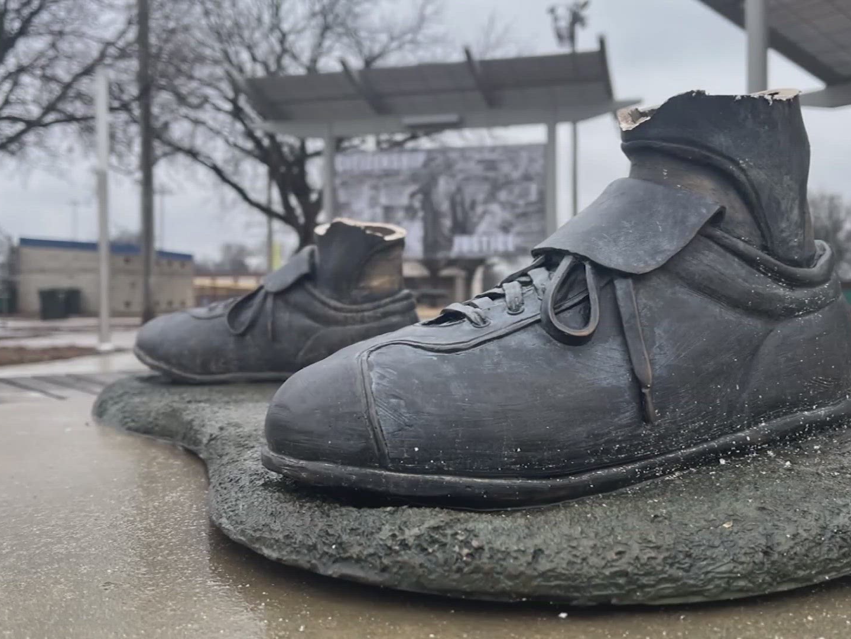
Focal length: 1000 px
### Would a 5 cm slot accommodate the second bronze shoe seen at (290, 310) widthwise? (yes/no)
no

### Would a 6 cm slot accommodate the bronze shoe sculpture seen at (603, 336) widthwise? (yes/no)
no

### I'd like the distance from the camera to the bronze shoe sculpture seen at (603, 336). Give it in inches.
21.3 in

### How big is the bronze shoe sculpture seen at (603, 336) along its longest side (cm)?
30.5 cm

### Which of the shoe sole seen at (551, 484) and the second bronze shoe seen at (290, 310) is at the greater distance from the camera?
the second bronze shoe

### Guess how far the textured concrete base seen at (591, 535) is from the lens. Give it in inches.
19.3 in

